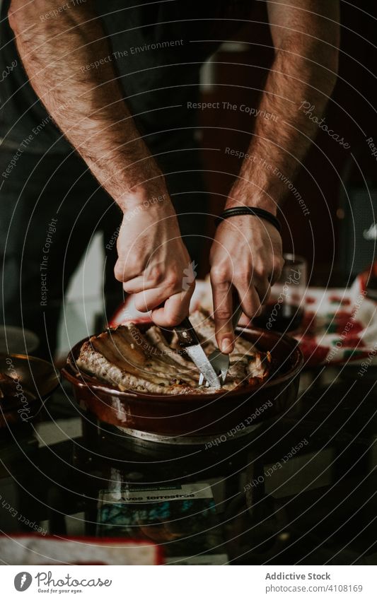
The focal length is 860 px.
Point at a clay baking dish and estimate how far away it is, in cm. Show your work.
Pixel: (193, 405)
Endpoints: (83, 407), (297, 386)
Size in pixels = √((297 − 83)² + (407 − 386)²) = 215 px
Real size ≈ 25.2 cm
Depth = focal length × real size ÷ size in pixels = 860 × 25.2 ÷ 215 = 100.8 cm
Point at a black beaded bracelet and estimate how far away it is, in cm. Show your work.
Pixel: (250, 212)
Endpoints: (221, 213), (278, 219)
Size in pixels = √((278 − 221)² + (219 − 213)²) = 57 px
Real size ≈ 8.3 cm
Depth = focal length × real size ÷ size in pixels = 860 × 8.3 ÷ 57 = 125.2 cm
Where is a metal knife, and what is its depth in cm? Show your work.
Pixel: (196, 352)
Endpoints: (180, 324), (217, 387)
Size in pixels = √((217 − 180)² + (387 − 324)²) = 73 px
Real size ≈ 9.8 cm
Depth = focal length × real size ÷ size in pixels = 860 × 9.8 ÷ 73 = 115.5 cm
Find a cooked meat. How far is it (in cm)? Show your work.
Pixel: (163, 361)
Endpoints: (79, 355), (267, 365)
Size in pixels = √((267 − 79)² + (365 − 355)²) = 188 px
Real size ≈ 24.8 cm
Depth = focal length × real size ÷ size in pixels = 860 × 24.8 ÷ 188 = 113.4 cm
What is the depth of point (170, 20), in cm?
135.4
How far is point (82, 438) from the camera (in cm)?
109.8
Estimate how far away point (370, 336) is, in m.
1.40
